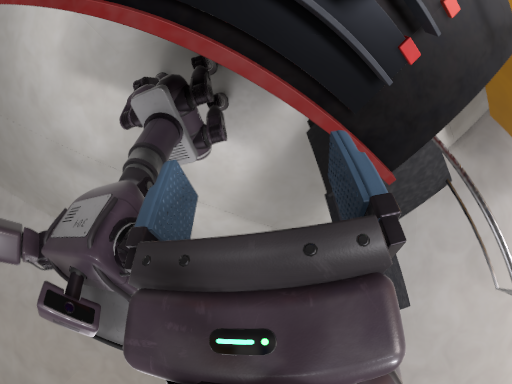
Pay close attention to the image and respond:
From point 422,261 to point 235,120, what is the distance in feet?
7.360

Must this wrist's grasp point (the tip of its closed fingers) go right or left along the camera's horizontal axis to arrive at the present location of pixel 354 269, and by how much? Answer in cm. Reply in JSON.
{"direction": "right", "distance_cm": 3.0}

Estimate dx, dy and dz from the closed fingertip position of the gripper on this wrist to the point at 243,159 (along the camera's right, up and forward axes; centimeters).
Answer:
(-10.8, 26.6, 164.1)

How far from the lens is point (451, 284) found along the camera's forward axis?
1.163 m

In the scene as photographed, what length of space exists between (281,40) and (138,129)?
62.80 inches

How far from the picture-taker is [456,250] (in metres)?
1.245

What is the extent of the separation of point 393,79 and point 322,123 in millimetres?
195

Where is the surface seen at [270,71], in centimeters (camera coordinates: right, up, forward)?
(2.7, 22.1, 33.3)

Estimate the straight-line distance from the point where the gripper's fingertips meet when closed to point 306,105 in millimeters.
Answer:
291

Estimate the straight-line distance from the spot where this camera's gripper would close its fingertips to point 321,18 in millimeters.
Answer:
290

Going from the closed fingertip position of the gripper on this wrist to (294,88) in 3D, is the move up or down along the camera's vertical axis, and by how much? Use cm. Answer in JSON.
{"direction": "up", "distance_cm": 18.0}

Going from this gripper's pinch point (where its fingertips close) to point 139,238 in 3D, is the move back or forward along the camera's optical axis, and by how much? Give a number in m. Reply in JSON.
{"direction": "back", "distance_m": 0.046}

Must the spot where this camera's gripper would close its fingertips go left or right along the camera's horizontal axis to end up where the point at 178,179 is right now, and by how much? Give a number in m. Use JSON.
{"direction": "left", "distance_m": 0.048}

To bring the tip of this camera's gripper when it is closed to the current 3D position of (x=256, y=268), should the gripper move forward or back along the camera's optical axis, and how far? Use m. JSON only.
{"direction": "back", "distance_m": 0.070}

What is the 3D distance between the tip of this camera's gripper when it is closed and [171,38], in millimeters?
300

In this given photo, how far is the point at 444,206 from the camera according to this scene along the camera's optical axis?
4.930 ft

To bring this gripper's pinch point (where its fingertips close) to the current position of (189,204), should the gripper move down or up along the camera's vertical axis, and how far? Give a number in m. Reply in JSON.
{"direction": "down", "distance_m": 0.025}

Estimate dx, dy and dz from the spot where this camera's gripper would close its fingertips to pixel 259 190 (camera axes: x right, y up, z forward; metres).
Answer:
(0.036, -0.001, 1.954)

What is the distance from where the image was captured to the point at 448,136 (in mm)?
1469

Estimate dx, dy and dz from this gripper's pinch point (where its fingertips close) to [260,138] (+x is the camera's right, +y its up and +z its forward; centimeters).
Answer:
(3.6, 41.1, 147.7)
